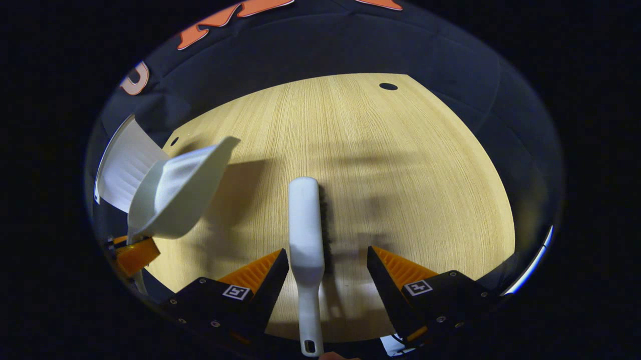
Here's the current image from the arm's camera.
Any idea how far pixel (424, 168) is from pixel (336, 252)?
(1) 20 cm (2) 39 cm (3) 77 cm
=> (1) 20 cm
Ranking pixel (433, 276) and pixel (393, 92) by distance from the camera, which comes out farther?
(1) pixel (433, 276) (2) pixel (393, 92)
=> (2) pixel (393, 92)
Find which of pixel (336, 252) and pixel (357, 196) lies farther from the camera.
(1) pixel (336, 252) (2) pixel (357, 196)
=> (2) pixel (357, 196)
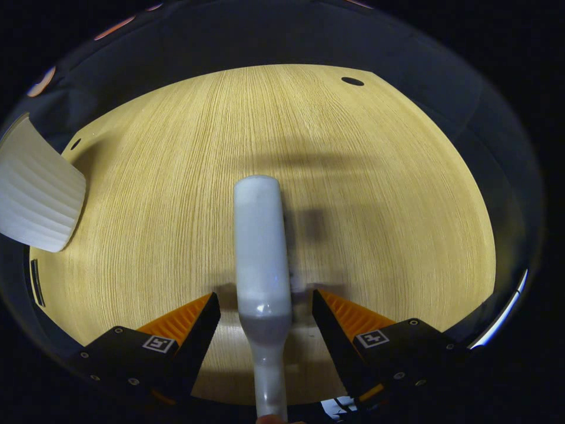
Any idea how far pixel (141, 166) is from pixel (358, 203)?
(1) 29 cm (2) 50 cm
=> (1) 29 cm
Ranking pixel (213, 294) and pixel (358, 203) by distance from the camera, which comes out farther?
(1) pixel (213, 294) (2) pixel (358, 203)
=> (2) pixel (358, 203)
Find which of pixel (369, 164) and pixel (319, 232) lies farther from the camera.
(1) pixel (319, 232) (2) pixel (369, 164)
=> (2) pixel (369, 164)
